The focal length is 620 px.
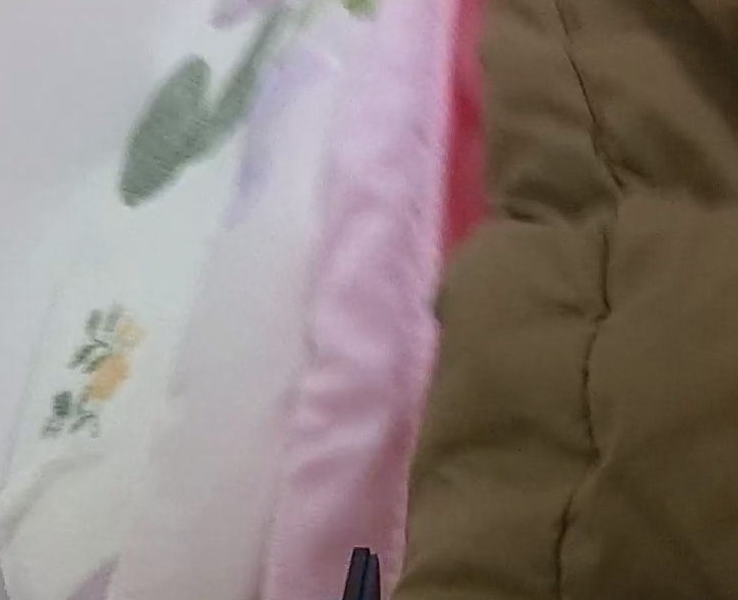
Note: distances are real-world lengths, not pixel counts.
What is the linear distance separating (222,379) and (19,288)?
0.209 meters

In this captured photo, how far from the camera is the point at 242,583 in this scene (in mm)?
165

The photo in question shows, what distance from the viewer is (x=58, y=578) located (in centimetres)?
23.9

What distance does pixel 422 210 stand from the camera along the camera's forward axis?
0.179 m

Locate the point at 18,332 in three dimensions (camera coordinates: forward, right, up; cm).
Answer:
(32.9, -21.2, -1.0)

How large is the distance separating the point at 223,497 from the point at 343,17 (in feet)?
0.750

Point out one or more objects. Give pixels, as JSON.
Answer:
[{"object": "white floral sheet", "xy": [186, 308]}]

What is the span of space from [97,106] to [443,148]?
0.304 m

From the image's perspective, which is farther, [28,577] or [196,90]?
[196,90]

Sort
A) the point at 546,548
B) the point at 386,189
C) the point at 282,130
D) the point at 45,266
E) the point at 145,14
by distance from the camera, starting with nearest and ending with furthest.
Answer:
the point at 546,548
the point at 386,189
the point at 282,130
the point at 45,266
the point at 145,14

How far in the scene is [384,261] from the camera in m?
0.180

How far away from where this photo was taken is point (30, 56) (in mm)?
330

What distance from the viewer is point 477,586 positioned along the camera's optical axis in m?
0.071

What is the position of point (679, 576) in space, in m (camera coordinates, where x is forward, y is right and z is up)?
(0.057, 0.035, -0.030)

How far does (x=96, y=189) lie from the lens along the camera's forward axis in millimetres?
382

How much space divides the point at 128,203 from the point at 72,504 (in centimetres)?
18.2

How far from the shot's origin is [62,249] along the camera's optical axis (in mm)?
360
